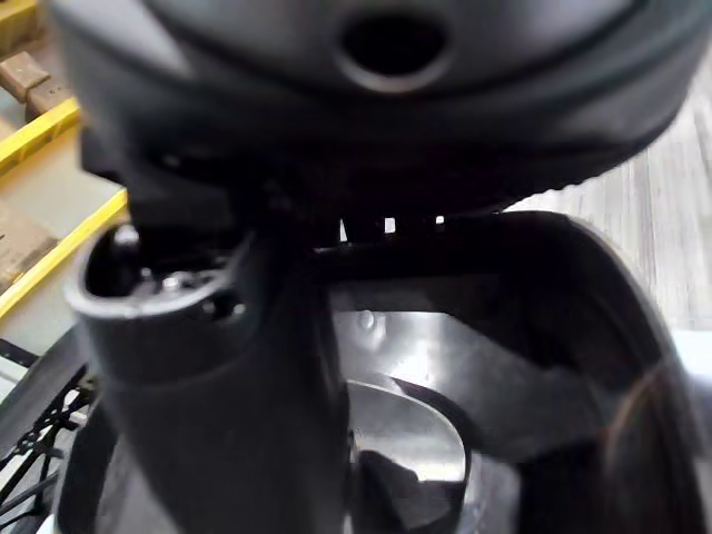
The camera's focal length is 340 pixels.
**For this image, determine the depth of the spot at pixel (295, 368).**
approximately 2.4 inches

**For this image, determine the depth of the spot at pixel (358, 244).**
approximately 4.8 inches

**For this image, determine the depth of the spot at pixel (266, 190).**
approximately 2.4 inches

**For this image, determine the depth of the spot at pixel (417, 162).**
approximately 2.3 inches

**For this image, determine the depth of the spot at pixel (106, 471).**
approximately 5.6 inches

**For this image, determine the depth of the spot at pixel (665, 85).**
approximately 2.4 inches

